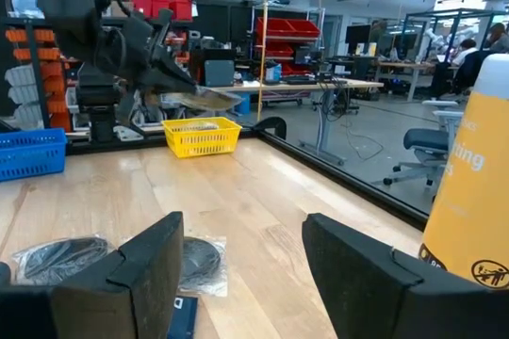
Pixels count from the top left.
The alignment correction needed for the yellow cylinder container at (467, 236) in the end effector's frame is 19.4 centimetres right and 7.8 centimetres down.
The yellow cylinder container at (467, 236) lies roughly 23.9 centimetres from the fingertips.
